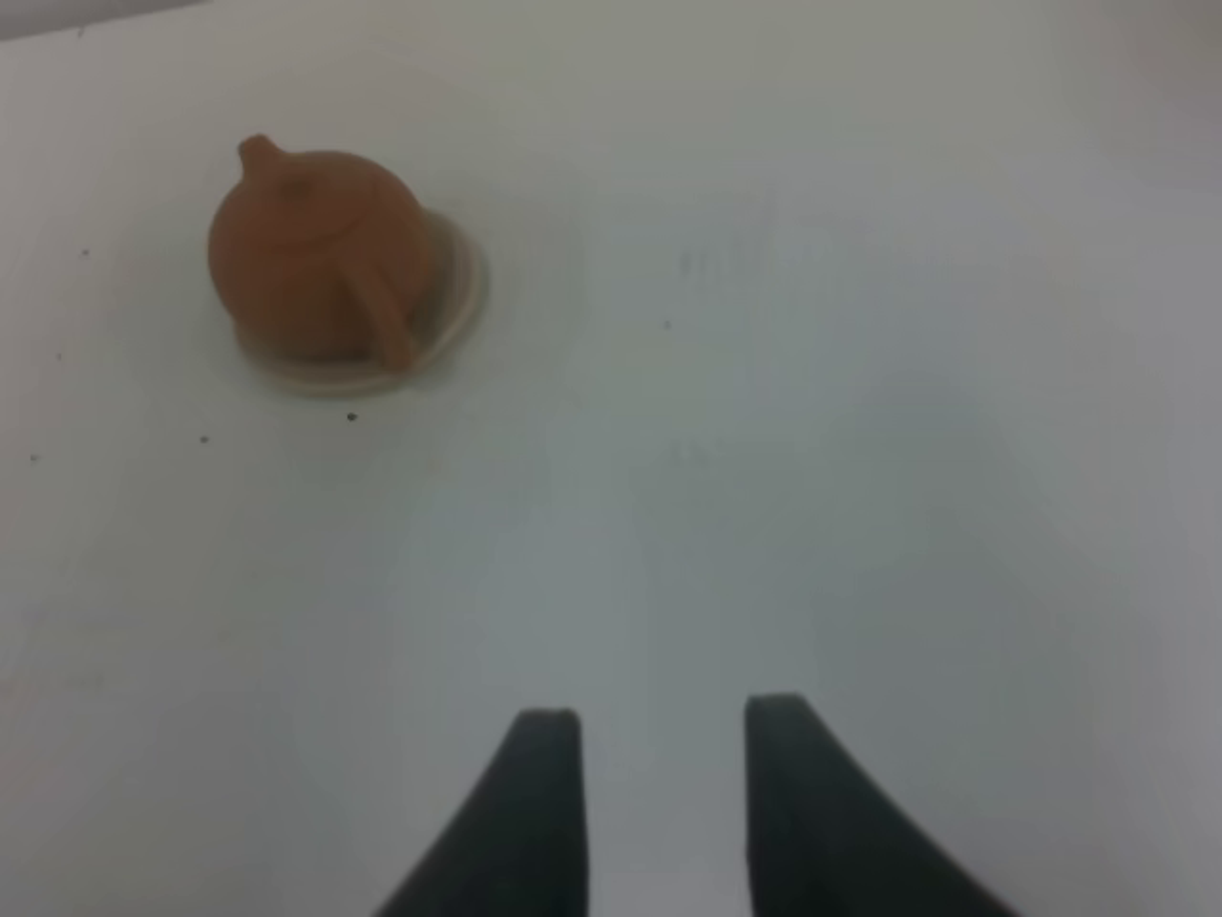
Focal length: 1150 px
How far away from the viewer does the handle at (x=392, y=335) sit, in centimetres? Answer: 45.3 cm
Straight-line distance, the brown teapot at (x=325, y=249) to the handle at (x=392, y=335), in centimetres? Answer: 4.1 cm
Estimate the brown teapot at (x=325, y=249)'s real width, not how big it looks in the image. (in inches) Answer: 3.5 in
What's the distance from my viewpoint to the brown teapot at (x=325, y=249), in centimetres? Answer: 43.7 cm
